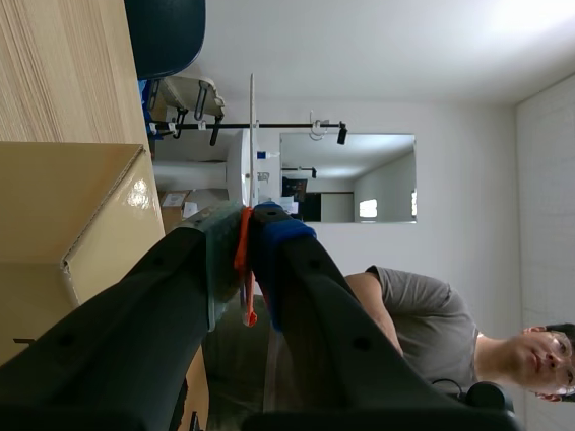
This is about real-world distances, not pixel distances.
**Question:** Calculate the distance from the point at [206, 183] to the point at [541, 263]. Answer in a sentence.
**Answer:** It comes to 2.10 m.

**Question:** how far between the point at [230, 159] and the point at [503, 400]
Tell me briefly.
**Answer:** Best guess: 1.85 m.

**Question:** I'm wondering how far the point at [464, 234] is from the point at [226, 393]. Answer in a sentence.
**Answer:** I'd say 2.05 m.

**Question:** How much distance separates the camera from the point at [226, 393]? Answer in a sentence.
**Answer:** The depth is 1.04 m.

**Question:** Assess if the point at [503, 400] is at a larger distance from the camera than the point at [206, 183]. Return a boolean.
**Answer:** False

